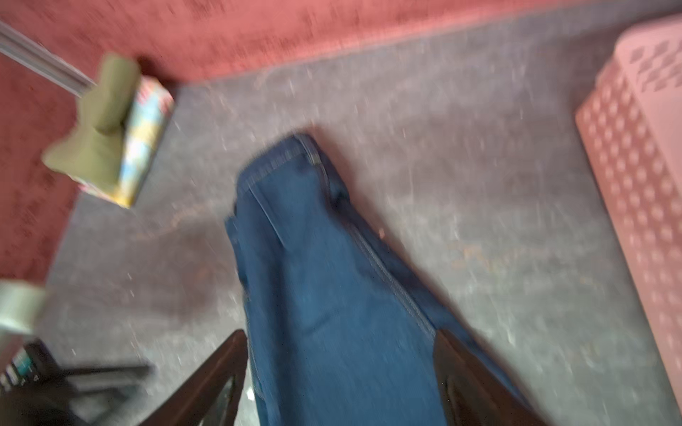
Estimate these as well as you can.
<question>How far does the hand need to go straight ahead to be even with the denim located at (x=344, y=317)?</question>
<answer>11.9 centimetres</answer>
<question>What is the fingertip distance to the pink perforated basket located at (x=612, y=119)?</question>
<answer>29.6 centimetres</answer>
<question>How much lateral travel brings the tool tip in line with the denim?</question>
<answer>0.7 centimetres right</answer>
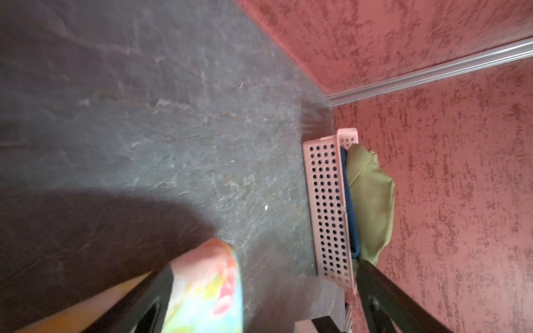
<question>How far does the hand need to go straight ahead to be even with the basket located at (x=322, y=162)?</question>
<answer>30.0 centimetres</answer>
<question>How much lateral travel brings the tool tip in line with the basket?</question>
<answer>12.6 centimetres right</answer>
